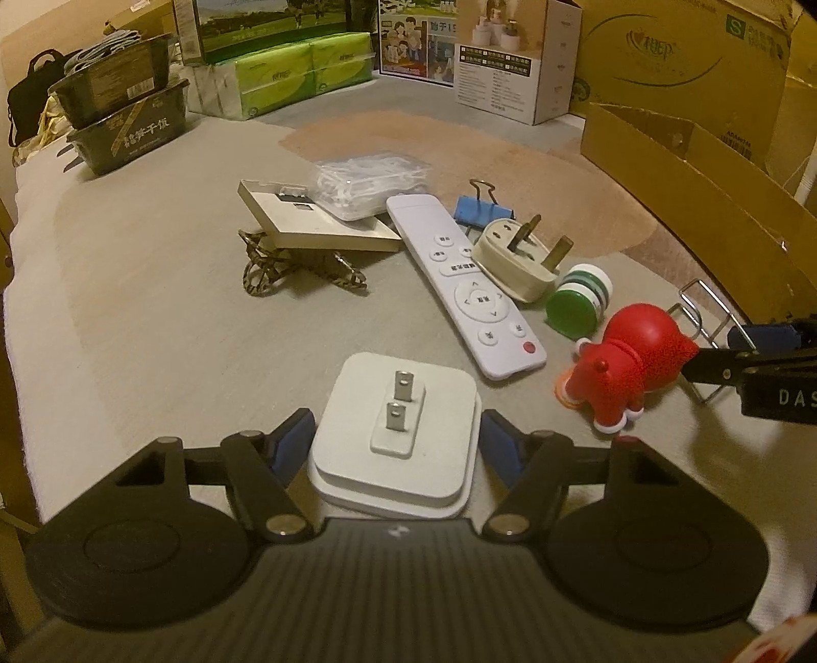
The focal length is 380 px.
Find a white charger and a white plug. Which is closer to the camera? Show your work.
White charger: pixel (398, 431), depth: about 13.1 cm
White plug: pixel (509, 254), depth: about 19.8 cm
Depths: 13.1 < 19.8
Answer: white charger
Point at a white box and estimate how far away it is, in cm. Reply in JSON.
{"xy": [526, 83], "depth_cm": 38.9}
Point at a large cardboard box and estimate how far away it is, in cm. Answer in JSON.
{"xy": [693, 192], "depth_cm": 22.9}
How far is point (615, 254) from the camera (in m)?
0.249
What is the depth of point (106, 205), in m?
0.326
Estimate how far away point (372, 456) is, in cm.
12.7
